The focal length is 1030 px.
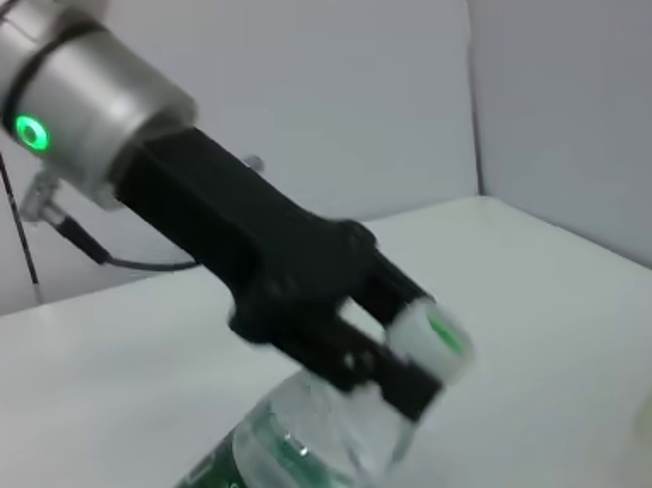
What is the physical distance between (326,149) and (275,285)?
542mm

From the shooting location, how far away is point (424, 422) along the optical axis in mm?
594

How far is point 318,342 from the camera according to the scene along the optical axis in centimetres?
38.8

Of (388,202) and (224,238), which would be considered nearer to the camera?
(224,238)

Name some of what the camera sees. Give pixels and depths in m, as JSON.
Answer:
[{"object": "plain pale wall", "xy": [649, 65], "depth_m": 0.706}]

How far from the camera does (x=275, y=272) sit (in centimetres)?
38.8

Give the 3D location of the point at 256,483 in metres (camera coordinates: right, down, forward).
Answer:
(-0.027, 0.095, 0.407)

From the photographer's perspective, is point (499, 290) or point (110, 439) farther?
point (499, 290)

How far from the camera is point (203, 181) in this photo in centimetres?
40.5

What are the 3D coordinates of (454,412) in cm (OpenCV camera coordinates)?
(7.6, 9.9, 60.0)

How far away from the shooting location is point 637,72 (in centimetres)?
71.9

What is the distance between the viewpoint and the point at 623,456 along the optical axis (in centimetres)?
53.0

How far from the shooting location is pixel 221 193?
403 mm

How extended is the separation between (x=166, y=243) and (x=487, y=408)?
39.5cm

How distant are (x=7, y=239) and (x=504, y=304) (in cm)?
40.6

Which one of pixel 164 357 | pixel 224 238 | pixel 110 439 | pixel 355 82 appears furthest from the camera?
pixel 355 82

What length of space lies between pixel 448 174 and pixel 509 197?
6.4 cm

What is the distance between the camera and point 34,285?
2.889ft
